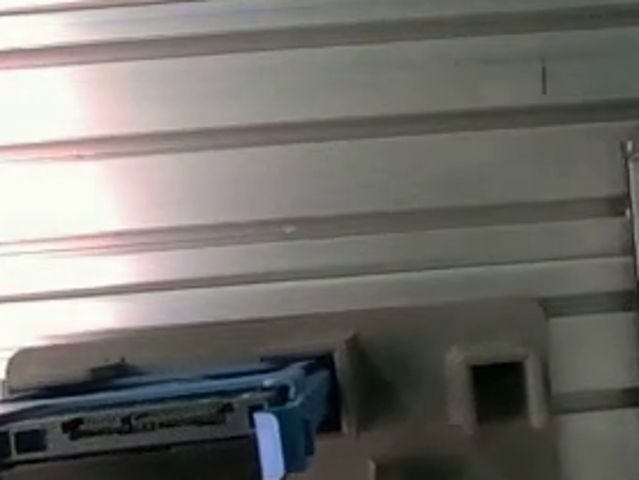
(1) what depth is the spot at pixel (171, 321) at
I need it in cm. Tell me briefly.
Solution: The estimated depth of the spot at pixel (171, 321) from the camera is 38.5 centimeters.
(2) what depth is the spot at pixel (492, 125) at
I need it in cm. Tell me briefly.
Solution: The estimated depth of the spot at pixel (492, 125) from the camera is 37.9 centimeters.
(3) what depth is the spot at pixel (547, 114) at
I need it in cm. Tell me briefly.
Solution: The estimated depth of the spot at pixel (547, 114) from the camera is 37.7 centimeters.
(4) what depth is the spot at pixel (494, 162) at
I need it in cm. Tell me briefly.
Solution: The estimated depth of the spot at pixel (494, 162) from the camera is 37.7 centimeters.
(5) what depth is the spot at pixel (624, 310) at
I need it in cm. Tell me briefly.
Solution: The estimated depth of the spot at pixel (624, 310) from the camera is 36.8 centimeters.
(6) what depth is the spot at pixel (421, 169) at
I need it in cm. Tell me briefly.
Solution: The estimated depth of the spot at pixel (421, 169) from the camera is 38.0 centimeters.
